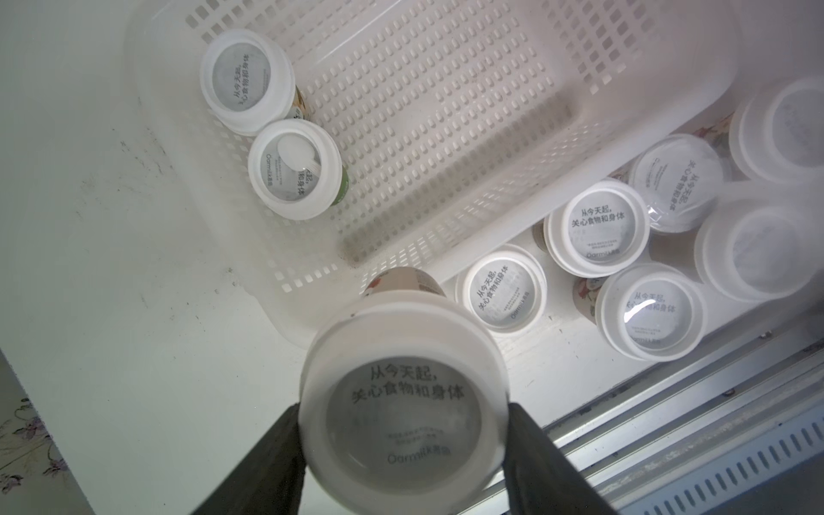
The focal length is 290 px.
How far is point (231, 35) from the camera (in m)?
0.21
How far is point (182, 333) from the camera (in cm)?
32.1
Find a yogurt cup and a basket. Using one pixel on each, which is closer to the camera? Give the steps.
Yogurt cup: at (253, 95), depth ≈ 22.0 cm
Basket: at (479, 104), depth ≈ 28.5 cm
Compare the depths: 22.0 < 28.5
Closer to the camera: yogurt cup
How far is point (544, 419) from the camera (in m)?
0.30
